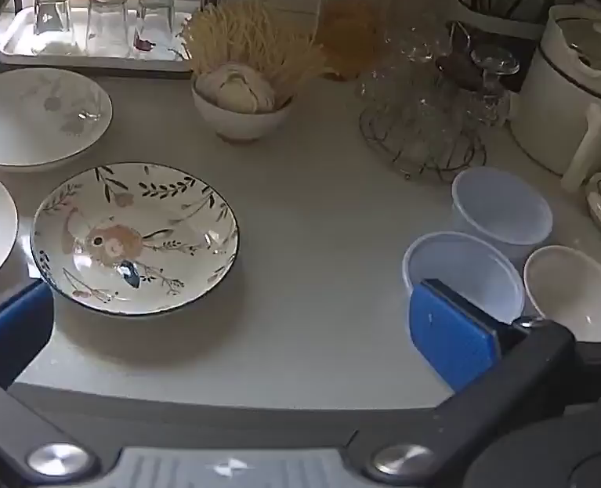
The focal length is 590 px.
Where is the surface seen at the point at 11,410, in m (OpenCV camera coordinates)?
(-0.038, 0.024, 0.070)

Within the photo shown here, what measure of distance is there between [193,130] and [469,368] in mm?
593

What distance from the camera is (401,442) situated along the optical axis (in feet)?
0.230

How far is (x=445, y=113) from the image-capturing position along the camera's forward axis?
62.9cm

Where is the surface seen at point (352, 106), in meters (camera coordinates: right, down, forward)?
(0.070, -0.181, 0.765)

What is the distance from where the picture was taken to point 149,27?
0.728 m

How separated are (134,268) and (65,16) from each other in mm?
422

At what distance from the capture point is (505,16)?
749 millimetres

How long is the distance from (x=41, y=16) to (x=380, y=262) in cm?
54.6

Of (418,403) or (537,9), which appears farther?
(537,9)

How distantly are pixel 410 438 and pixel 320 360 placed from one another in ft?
1.403

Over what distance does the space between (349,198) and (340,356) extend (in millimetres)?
204

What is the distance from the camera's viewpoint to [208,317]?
1.639ft

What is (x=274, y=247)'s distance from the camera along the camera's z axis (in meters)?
0.570

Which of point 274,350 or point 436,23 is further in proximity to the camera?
point 436,23

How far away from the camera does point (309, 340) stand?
1.652 feet

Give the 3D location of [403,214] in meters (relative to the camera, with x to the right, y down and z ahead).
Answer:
(0.113, -0.031, 0.638)

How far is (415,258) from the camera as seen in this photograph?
53.5 centimetres

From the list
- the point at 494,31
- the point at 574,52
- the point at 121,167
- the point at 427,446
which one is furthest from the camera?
the point at 494,31

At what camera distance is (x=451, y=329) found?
0.127 metres

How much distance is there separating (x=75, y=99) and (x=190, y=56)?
14.7 cm

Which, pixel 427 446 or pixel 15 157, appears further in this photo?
pixel 15 157

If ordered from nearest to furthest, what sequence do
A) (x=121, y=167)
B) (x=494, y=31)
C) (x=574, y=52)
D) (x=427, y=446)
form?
(x=427, y=446) < (x=121, y=167) < (x=574, y=52) < (x=494, y=31)
